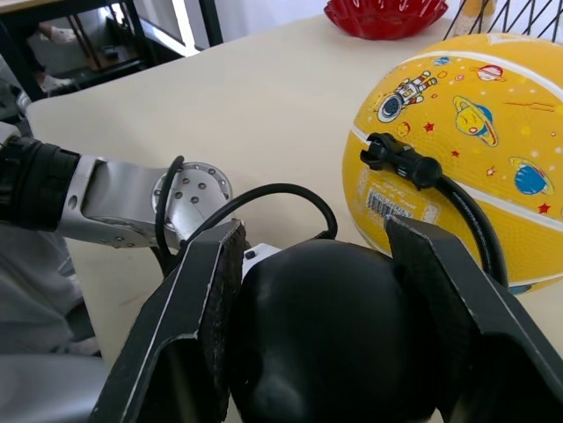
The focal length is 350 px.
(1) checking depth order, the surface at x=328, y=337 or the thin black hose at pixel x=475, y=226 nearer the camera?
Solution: surface at x=328, y=337
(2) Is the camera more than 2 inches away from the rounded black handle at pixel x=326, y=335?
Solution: yes
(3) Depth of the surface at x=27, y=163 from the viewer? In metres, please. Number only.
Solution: 0.214
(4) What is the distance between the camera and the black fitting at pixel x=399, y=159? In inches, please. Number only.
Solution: 6.6
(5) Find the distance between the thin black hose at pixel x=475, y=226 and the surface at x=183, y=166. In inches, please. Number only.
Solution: 7.5
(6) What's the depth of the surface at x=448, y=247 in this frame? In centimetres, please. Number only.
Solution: 7.1
